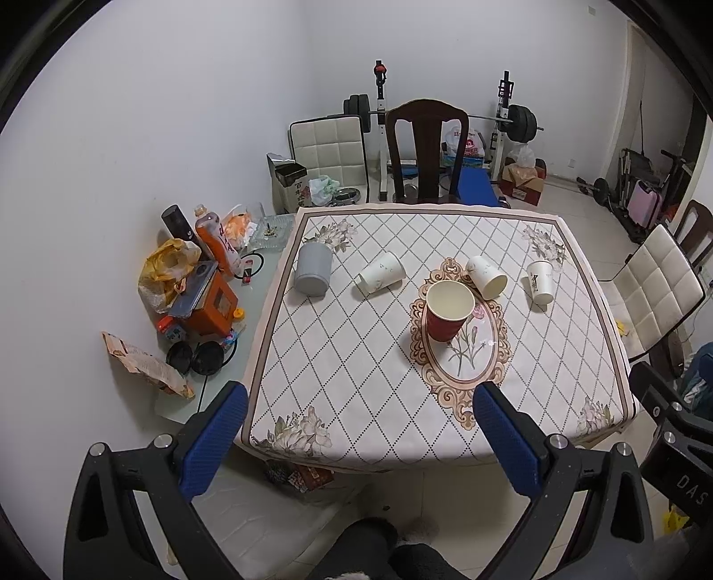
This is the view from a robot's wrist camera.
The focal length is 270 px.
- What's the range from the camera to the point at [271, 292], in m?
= 0.65
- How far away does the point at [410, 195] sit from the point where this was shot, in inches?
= 57
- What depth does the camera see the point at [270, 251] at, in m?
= 0.75
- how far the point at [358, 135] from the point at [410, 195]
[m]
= 0.44
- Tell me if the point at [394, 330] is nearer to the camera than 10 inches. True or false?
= False
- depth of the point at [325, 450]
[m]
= 0.42
